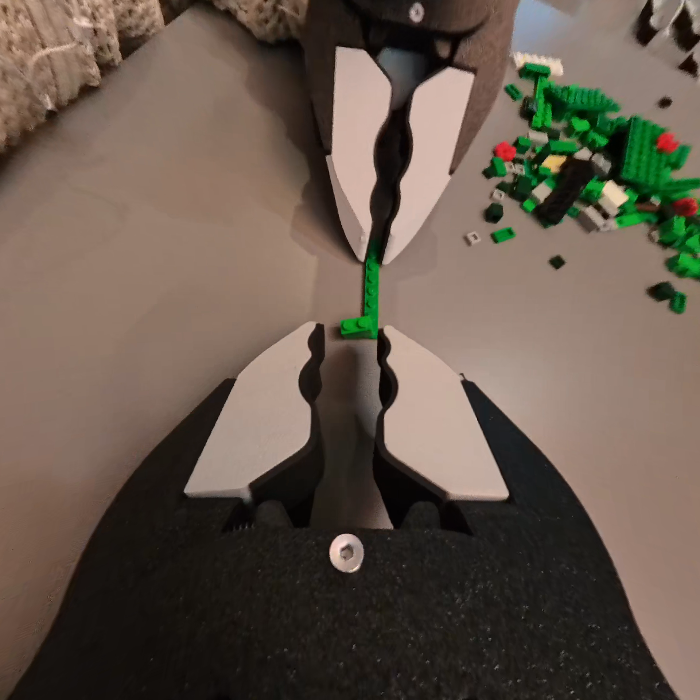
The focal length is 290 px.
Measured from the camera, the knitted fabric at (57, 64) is 153 mm away.
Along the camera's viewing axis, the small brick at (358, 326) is 153 mm out.
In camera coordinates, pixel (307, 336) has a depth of 114 mm.
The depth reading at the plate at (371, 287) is 169 mm.
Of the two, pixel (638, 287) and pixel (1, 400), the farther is pixel (638, 287).
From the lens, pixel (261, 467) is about 67 mm away.
